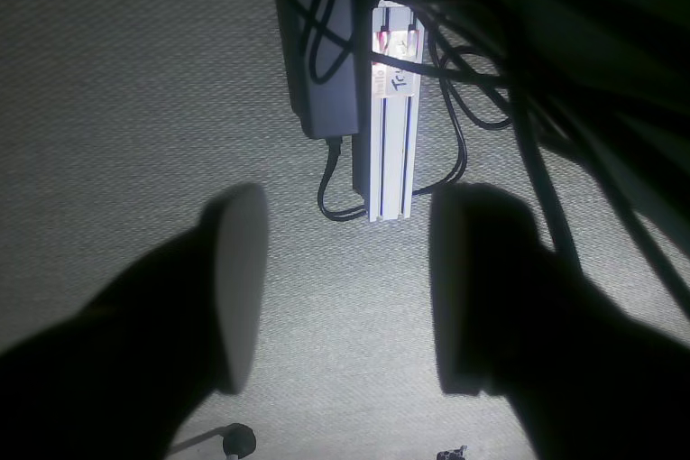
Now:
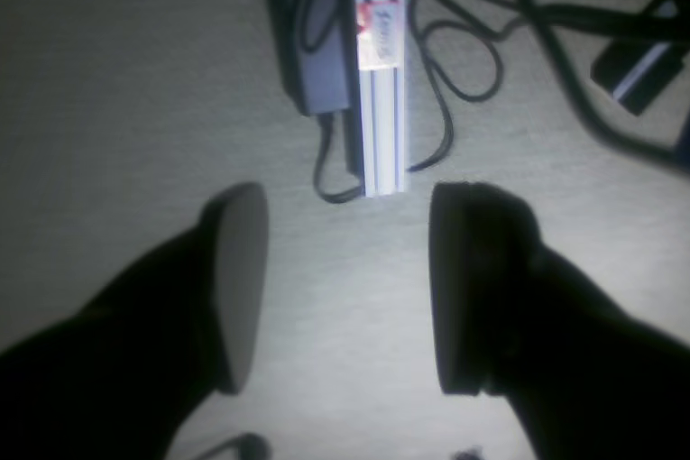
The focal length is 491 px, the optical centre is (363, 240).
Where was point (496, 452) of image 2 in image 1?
[477, 452]
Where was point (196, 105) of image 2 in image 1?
[199, 117]
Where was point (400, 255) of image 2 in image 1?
[399, 272]
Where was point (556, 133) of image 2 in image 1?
[572, 165]
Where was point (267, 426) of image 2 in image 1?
[255, 418]
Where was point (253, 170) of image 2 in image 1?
[255, 182]
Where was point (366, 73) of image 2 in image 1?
[378, 100]
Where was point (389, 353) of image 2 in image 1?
[381, 360]
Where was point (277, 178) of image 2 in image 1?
[280, 192]
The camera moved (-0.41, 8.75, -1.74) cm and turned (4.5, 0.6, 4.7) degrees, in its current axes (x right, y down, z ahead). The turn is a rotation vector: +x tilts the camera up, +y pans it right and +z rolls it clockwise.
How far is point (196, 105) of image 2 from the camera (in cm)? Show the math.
Match in image 1: (199, 117)
Lens distortion: small
With the camera's turn undone = (199, 117) rotated by (-4.5, -0.6, -4.7) degrees = (188, 171)
Shift in y = 171 − 105 = 66 px
Pixels from centre = 171 − 240 = -69 px
Depth = (focal length × move down − pixels from centre × move ahead) ÷ shift = (491 × 8.75 − (-69) × (-1.74)) ÷ 66 = (4296.25 − 120.06) ÷ 66 = 4176.19 ÷ 66 = 63.3 cm
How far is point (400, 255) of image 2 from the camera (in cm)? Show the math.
Match in image 1: (399, 272)
Lens distortion: small
With the camera's turn undone = (399, 272) rotated by (-4.5, -0.6, -4.7) degrees = (398, 308)
Shift in y = 308 − 255 = 53 px
Pixels from centre = 308 − 240 = 68 px
Depth = (focal length × move down − pixels from centre × move ahead) ÷ shift = (491 × 8.75 − 68 × (-1.74)) ÷ 53 = (4296.25 − (-118.32)) ÷ 53 = 4414.57 ÷ 53 = 83.3 cm
